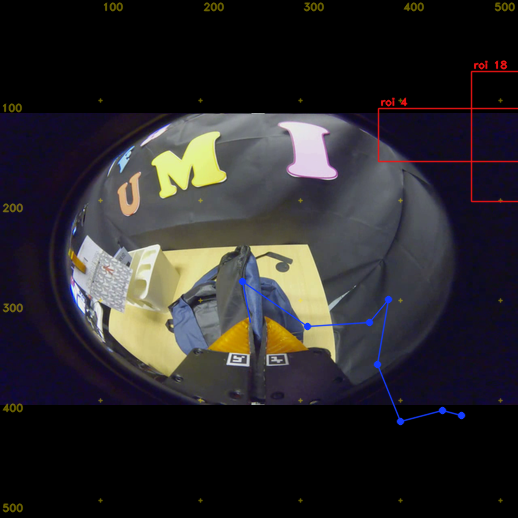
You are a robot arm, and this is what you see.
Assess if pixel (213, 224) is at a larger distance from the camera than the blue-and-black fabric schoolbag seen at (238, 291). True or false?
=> True
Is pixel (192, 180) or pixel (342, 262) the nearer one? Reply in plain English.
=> I'd say pixel (192, 180).
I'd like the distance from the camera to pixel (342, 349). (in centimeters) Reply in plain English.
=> It's roughly 69.6cm from the lens.
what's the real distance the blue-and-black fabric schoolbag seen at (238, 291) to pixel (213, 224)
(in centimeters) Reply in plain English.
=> The distance is about 49.5cm.
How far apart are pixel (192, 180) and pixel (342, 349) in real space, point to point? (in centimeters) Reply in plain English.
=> They're about 147.3cm apart.
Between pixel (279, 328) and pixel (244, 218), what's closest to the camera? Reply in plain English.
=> Pixel (279, 328) is nearer.
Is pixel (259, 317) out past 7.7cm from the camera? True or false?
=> True
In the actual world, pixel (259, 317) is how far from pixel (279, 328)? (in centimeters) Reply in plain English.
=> Roughly 2.4cm.
